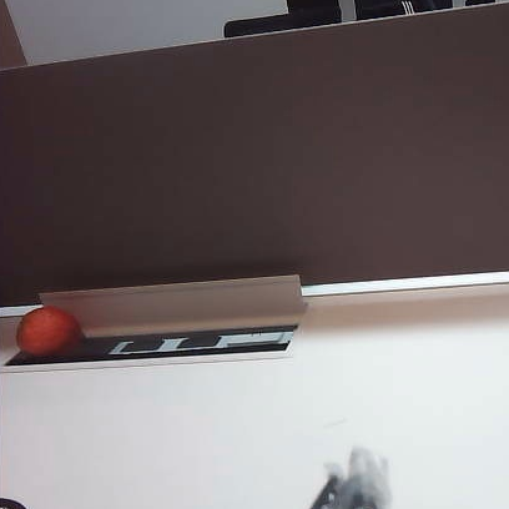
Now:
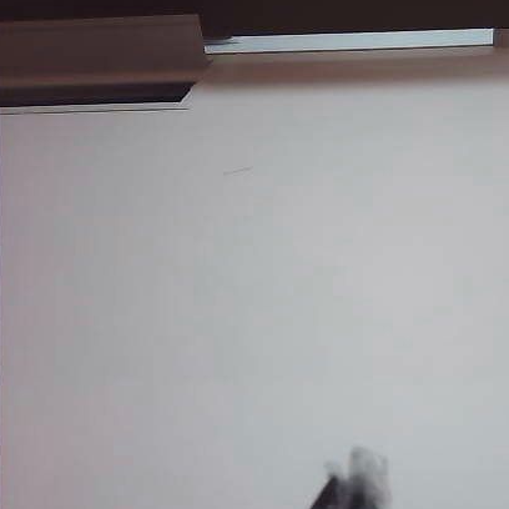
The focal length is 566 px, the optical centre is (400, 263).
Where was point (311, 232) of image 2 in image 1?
[397, 489]
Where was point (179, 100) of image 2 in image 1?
[284, 348]
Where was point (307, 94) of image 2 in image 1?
[385, 338]
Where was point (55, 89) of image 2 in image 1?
[187, 336]
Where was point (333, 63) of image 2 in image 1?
[404, 303]
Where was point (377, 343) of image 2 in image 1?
out of view
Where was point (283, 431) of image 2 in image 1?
out of view
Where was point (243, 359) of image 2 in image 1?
out of view
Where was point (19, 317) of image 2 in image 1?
out of view
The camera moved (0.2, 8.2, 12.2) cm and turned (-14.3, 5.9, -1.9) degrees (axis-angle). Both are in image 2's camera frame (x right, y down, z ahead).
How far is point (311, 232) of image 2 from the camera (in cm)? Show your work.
Match in image 1: (397, 489)
Lens distortion: small
Without the rotation = (397, 489) rotated by (14.3, -5.9, 1.9) degrees = (335, 337)
Disparity in y = 337 - 232 = 105 px
Pixels from centre = 337 - 263 = 74 px
Depth = (focal length · move down - pixels from centre · move ahead) / disparity = (566 · 8.2 - 74 · 12.2) / 105 = (4641.2 - 902.8) / 105 = 3738.4 / 105 = 35.6 cm
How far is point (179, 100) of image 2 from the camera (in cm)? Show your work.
Match in image 1: (284, 348)
Lens distortion: small
Without the rotation = (284, 348) rotated by (14.3, -5.9, 1.9) degrees = (222, 201)
Disparity in y = 201 - 100 = 101 px
Pixels from centre = 201 - 263 = -62 px
Depth = (focal length · move down - pixels from centre · move ahead) / disparity = (566 · 8.2 - (-62) · 12.2) / 101 = (4641.2 - (-756.4)) / 101 = 5397.6 / 101 = 53.4 cm
